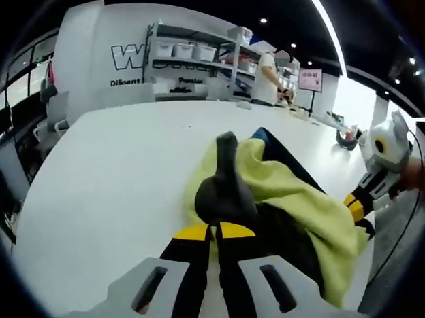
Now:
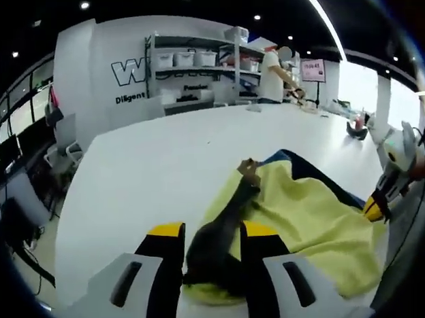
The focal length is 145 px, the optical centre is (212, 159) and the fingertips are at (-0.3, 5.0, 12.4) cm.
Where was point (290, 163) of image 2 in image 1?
[263, 143]
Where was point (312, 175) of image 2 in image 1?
[282, 160]
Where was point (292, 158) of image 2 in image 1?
[269, 139]
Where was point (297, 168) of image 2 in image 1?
[270, 150]
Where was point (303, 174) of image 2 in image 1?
[273, 158]
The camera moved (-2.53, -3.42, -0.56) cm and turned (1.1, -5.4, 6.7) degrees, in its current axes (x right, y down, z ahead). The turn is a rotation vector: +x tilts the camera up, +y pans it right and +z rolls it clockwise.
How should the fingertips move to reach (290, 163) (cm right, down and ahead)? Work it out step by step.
In image 1: (263, 143)
Lens distortion: too large to triangulate
Depth ~ 25.9 cm
Right of the camera ~ 15.7 cm
Down from the camera ~ 0.8 cm
From the fingertips = (right, down, depth) - fingertips = (15.7, 0.8, 25.9) - (-0.3, 5.0, 12.4) = (16.0, -4.2, 13.5) cm
Would closing now pinch that exact spot? no
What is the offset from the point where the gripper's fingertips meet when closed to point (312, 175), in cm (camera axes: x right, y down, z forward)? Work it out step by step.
In image 1: (282, 160)
Lens distortion: too large to triangulate
Depth ~ 23.0 cm
Right of the camera ~ 19.6 cm
Down from the camera ~ 3.2 cm
From the fingertips = (right, down, depth) - fingertips = (19.6, 3.2, 23.0) - (-0.3, 5.0, 12.4) = (19.9, -1.8, 10.6) cm
Would closing now pinch that exact spot? no
